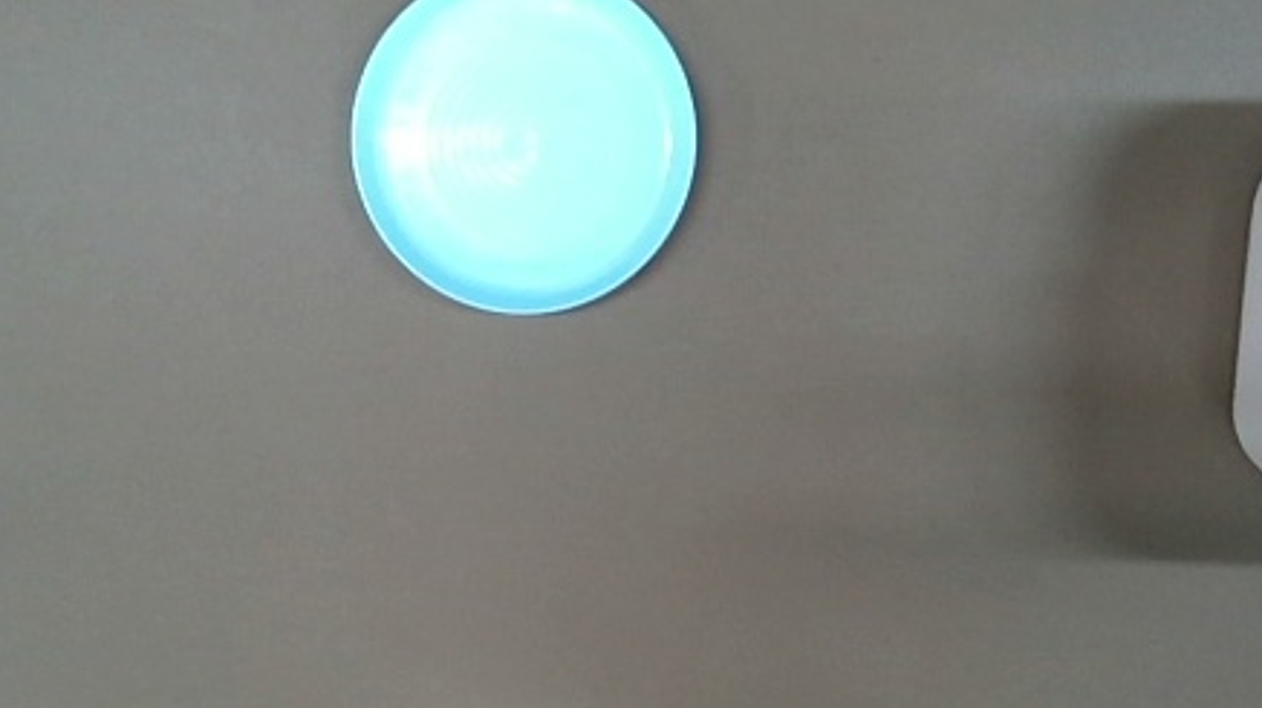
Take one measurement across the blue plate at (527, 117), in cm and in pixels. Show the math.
Physical size: about 18.3 cm
Edges: (353, 138), (694, 138)
Size in pixels = 694 - 353 = 341 px
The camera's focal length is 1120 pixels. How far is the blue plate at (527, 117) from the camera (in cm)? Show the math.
Distance = focal length * physical size / size in pixels = 1120 * 18.3 / 341 = 60.1 cm
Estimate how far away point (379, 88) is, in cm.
59.9
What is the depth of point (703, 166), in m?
0.61
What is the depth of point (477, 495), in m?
0.64
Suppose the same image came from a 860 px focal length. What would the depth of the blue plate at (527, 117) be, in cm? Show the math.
Distance = focal length * physical size / size in pixels = 860 * 18.3 / 341 = 46.2 cm
